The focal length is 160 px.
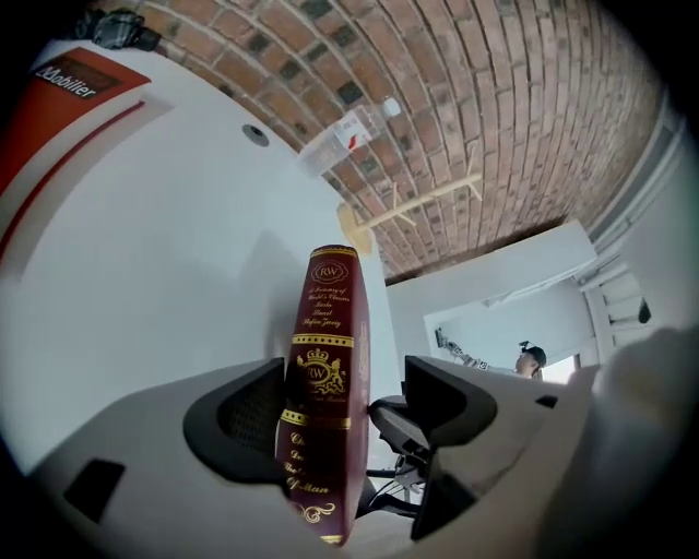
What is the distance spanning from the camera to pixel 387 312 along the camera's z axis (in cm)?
46.2

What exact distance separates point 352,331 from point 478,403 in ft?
0.263

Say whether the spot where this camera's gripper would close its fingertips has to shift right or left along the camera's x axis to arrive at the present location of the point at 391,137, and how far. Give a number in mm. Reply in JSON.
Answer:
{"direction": "right", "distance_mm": 95}

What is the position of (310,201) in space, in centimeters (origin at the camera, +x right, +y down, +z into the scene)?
(-7.4, -15.8, 30.3)

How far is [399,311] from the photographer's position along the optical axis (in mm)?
977

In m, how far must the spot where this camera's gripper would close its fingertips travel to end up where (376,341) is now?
0.263

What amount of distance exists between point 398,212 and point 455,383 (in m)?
0.393

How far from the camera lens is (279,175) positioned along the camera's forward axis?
244 mm

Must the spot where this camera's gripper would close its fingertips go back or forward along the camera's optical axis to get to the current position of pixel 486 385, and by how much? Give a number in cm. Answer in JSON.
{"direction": "back", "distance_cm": 5.7}

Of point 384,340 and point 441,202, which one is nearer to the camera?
point 384,340

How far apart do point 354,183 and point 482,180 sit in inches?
17.37

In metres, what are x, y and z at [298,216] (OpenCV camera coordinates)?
(-0.083, -0.108, 0.260)

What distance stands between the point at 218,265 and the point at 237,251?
2.7cm

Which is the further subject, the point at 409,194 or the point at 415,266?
the point at 415,266

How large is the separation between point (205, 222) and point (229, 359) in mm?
136

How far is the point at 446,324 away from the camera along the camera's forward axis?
1.786 metres

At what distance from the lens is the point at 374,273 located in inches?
18.32

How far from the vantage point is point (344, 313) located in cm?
11.0

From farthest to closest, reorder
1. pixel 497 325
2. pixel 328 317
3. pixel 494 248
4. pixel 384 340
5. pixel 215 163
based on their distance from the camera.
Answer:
pixel 497 325
pixel 494 248
pixel 384 340
pixel 215 163
pixel 328 317

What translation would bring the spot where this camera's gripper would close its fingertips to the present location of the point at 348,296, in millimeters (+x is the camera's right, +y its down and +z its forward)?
(-7, -43, 5)

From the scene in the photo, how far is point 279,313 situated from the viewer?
0.586 feet

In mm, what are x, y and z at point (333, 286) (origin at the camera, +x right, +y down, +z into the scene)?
(-10, 4, 116)

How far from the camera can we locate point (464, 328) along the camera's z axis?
1643 millimetres

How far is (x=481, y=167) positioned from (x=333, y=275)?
607mm

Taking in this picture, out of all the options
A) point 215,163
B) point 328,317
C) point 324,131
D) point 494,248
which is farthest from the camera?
point 494,248

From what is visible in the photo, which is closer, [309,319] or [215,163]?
[309,319]

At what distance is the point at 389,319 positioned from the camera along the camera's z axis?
460mm
